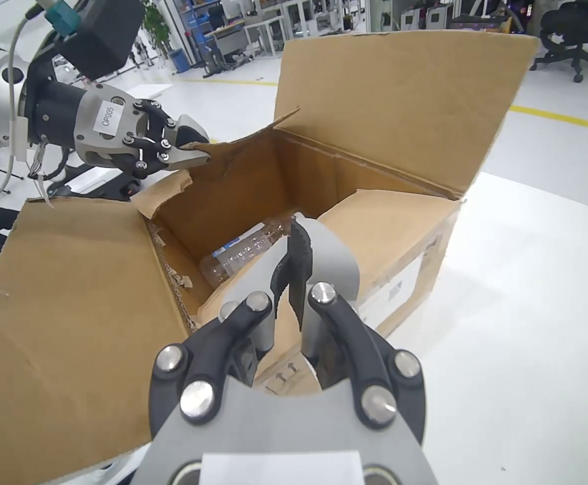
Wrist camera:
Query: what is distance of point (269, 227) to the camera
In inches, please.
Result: Looks like 15.2 inches.
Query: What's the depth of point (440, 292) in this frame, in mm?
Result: Its depth is about 306 millimeters.
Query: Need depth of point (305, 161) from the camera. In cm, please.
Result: I'd estimate 34.2 centimeters.
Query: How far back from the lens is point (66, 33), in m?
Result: 0.121 meters from the camera.
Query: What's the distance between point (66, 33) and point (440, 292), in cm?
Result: Around 41.6 centimeters.
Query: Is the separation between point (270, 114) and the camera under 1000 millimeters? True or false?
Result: false
